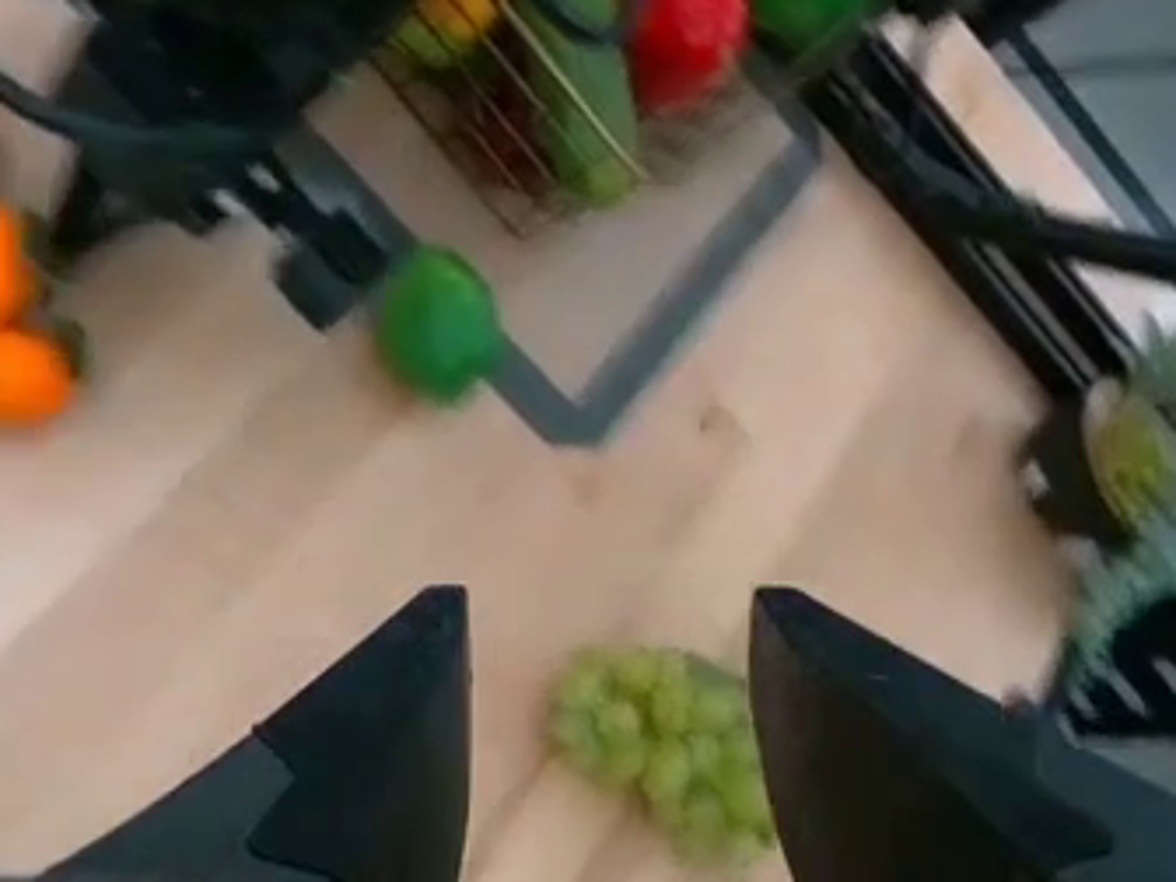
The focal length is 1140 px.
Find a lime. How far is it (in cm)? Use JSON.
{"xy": [439, 334], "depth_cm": 47.1}
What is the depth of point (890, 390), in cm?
64.7
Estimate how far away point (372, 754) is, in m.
0.070
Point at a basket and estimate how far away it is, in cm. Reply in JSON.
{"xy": [491, 96], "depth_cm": 49.8}
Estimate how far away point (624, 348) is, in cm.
56.5
